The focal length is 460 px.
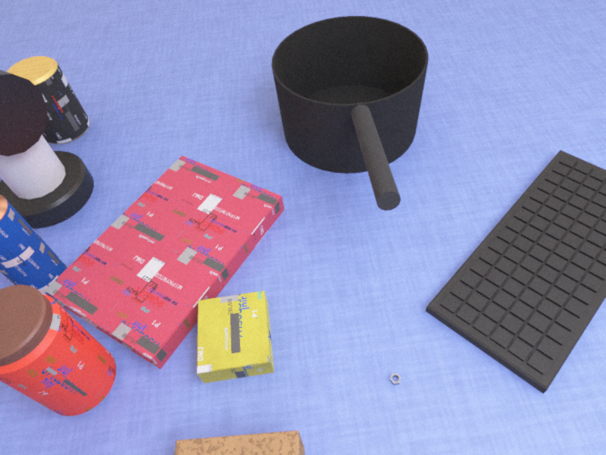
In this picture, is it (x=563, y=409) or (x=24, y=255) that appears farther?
(x=24, y=255)

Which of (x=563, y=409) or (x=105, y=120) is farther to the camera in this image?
(x=105, y=120)

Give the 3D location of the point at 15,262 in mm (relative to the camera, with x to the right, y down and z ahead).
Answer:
(-302, 36, 484)

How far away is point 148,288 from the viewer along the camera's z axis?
509 millimetres

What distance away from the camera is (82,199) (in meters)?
0.62

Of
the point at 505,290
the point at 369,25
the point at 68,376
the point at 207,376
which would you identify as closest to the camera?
the point at 68,376

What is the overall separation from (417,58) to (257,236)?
1.059 ft

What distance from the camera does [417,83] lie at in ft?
1.82

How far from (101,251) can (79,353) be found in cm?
16.5

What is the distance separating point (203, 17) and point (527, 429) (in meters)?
0.88

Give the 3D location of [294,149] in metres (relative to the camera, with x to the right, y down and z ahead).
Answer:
(-0.012, -0.109, 0.647)

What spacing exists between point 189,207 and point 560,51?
644 mm

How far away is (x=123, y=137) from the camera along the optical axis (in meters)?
0.71

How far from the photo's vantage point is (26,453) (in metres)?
0.44

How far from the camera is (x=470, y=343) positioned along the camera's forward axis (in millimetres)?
467

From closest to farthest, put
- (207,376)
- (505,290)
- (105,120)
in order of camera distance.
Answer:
(207,376) < (505,290) < (105,120)

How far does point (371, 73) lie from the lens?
712 mm

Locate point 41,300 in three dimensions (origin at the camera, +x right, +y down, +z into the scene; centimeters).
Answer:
(-21.3, 5.9, 37.5)

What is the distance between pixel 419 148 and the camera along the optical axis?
0.64 metres

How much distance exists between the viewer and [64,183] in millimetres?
611

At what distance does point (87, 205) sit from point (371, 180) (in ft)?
1.34

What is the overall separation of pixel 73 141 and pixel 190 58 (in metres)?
0.26
